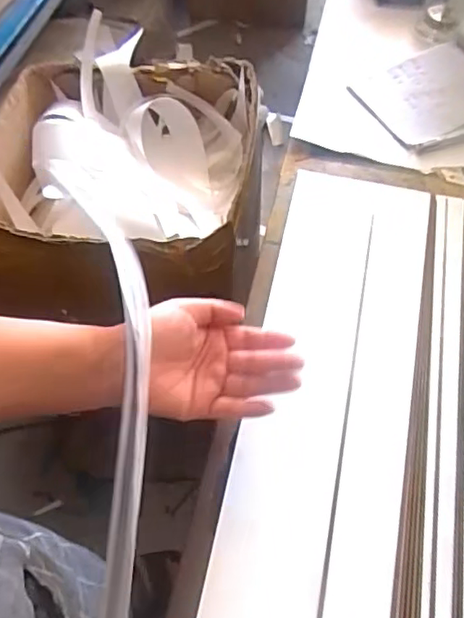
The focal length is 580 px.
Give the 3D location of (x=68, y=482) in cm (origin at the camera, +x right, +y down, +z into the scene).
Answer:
(-36.1, 38.7, 129.2)

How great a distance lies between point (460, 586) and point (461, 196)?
0.428 meters

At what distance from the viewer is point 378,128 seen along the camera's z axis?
733 millimetres

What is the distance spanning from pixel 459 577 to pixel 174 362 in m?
0.279

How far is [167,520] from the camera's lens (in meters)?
1.243

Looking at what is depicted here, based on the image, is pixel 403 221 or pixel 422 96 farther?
pixel 422 96

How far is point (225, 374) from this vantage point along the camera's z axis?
0.468 m

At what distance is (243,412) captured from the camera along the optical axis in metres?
0.456

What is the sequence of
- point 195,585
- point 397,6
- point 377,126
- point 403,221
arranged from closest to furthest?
point 195,585 → point 403,221 → point 377,126 → point 397,6

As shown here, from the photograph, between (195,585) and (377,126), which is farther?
(377,126)

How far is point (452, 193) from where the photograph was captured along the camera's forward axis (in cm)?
66.3

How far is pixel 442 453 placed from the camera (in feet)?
1.588

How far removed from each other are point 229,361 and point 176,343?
4.8 cm

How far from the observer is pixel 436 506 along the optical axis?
459mm

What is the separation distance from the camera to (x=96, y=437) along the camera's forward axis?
1.274m

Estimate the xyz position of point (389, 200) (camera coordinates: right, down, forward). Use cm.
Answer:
(17.8, -12.2, 65.8)

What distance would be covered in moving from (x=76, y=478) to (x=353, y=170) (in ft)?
3.084

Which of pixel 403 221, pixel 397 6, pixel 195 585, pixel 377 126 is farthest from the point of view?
pixel 397 6

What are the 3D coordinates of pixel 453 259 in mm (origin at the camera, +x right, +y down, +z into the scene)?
(234, -51, 603)

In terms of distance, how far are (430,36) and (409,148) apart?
0.251 meters

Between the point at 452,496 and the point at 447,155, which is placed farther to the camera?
the point at 447,155

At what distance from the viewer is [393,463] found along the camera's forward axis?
0.520 m

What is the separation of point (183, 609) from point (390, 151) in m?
0.556
